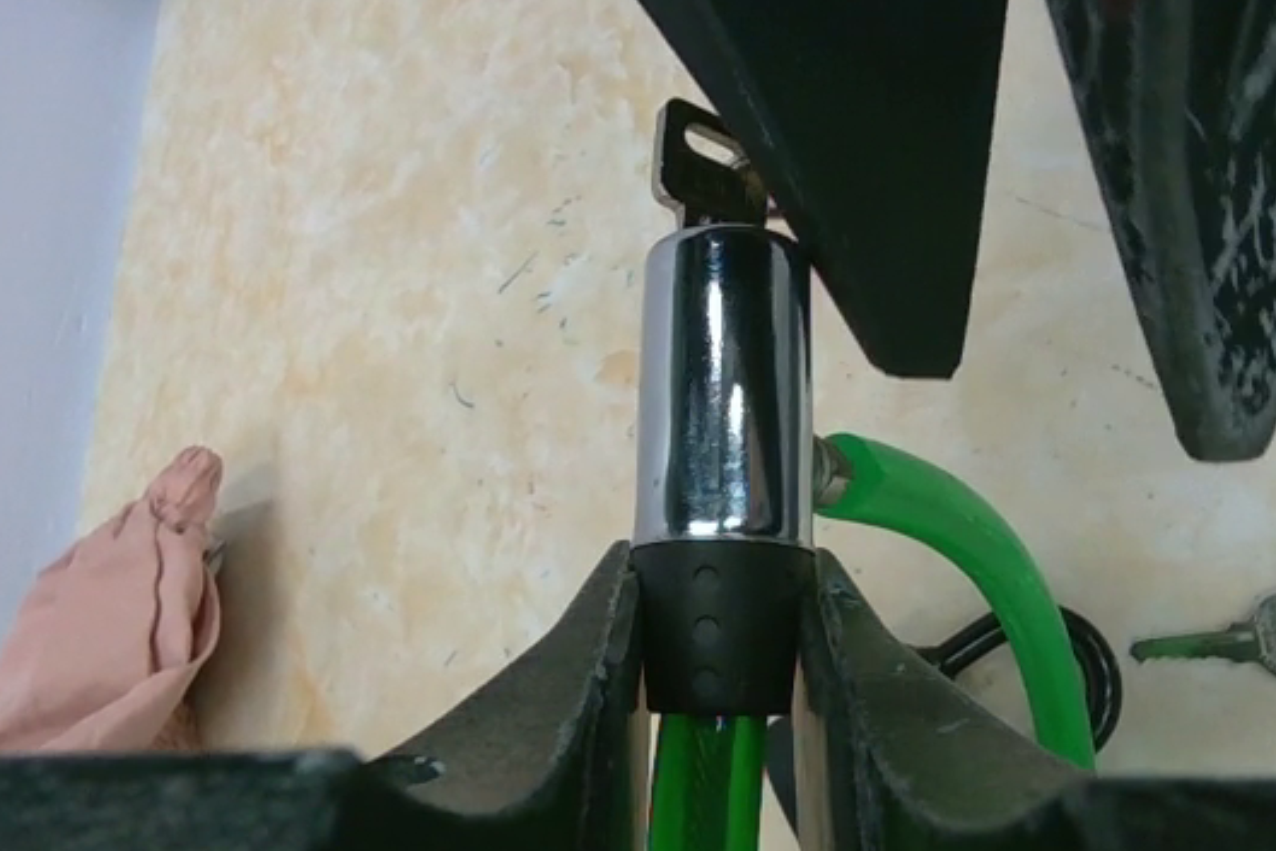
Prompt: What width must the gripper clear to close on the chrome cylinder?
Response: 2.0 cm

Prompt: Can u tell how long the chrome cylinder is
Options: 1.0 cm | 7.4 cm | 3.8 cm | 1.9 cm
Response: 3.8 cm

